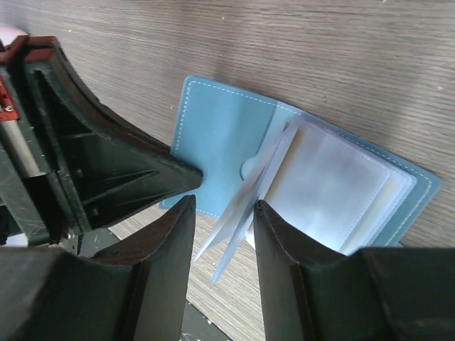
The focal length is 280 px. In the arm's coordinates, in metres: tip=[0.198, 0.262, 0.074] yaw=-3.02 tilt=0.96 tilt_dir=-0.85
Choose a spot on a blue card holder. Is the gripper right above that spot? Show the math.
Blue card holder: pixel (225, 123)
Going straight down, the gripper lands at: (231, 201)
Error right in the image ≈ -0.026 m
Error up in the image ≈ 0.043 m
Image right, in the arm's axes = (cos(yaw), sin(yaw)) = (cos(-3.02), sin(-3.02)) = (-0.993, -0.121)
Image up, in the arm's axes = (-sin(yaw), cos(yaw)) = (0.121, -0.993)
Move = error right × image right + error up × image up = -0.026 × (-0.993, -0.121) + 0.043 × (0.121, -0.993) = (0.031, -0.040) m
New position = tip + move = (0.198, 0.262) + (0.031, -0.040) = (0.229, 0.222) m
Distance to move = √(0.031² + (-0.040)²) = 0.051 m
Lined up (within 0.02 m)? 0.051 ≥ 0.02, so no
